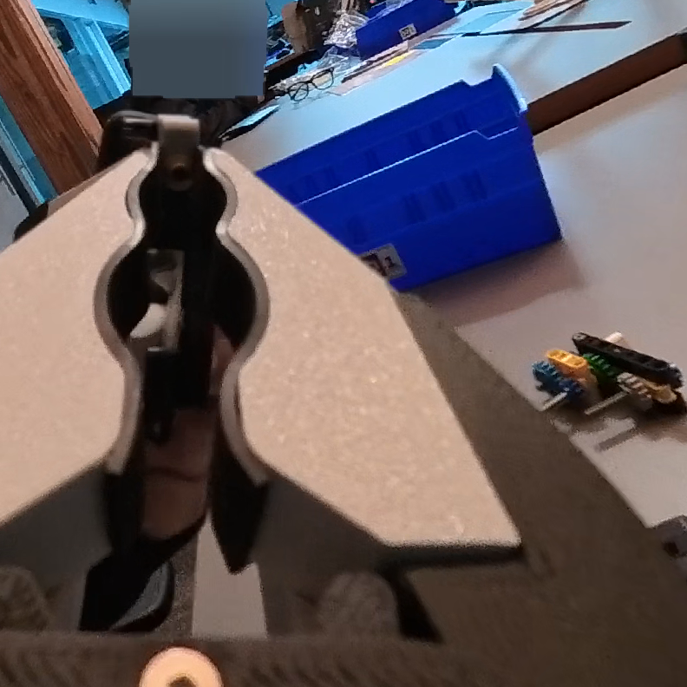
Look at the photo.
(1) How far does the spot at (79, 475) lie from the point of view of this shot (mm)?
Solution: 69 mm
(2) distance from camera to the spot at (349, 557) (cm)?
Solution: 7.2 cm
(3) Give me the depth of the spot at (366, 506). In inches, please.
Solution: 2.9 in
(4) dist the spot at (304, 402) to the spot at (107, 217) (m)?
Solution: 0.045 m
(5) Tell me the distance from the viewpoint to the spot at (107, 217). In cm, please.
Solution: 10.1 cm
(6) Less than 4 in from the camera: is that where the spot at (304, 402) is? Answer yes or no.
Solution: yes
